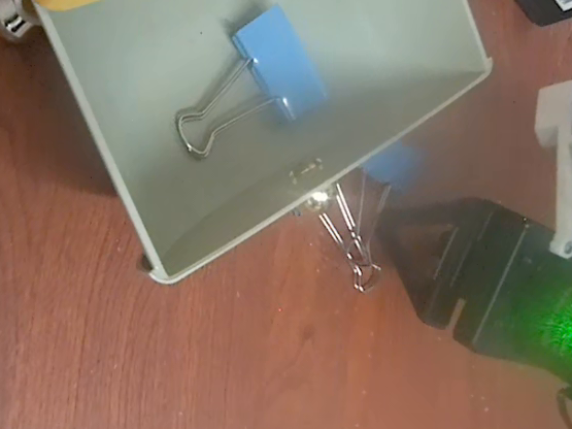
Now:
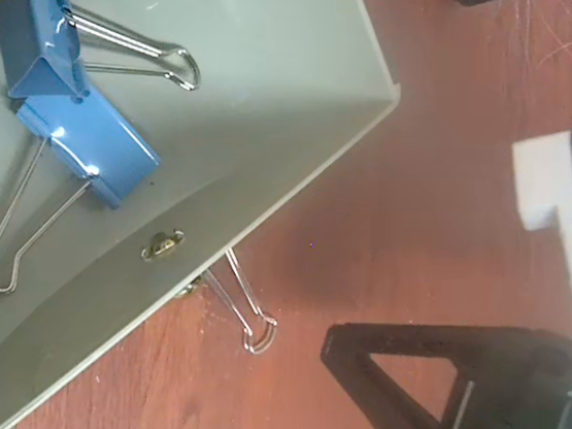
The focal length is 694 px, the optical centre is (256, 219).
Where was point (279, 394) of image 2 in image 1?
[379, 336]
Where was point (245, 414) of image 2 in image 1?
[351, 347]
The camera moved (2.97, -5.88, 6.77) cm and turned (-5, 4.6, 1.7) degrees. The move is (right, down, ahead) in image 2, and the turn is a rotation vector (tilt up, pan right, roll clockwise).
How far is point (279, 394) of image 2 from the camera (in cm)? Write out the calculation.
Match in image 1: (379, 336)
Lens distortion: small, but non-square pixels can throw off triangulation
Estimated depth: about 36.6 cm
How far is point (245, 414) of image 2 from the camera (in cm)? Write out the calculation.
Match in image 1: (351, 347)
Lens distortion: small, but non-square pixels can throw off triangulation
Estimated depth: about 35.2 cm
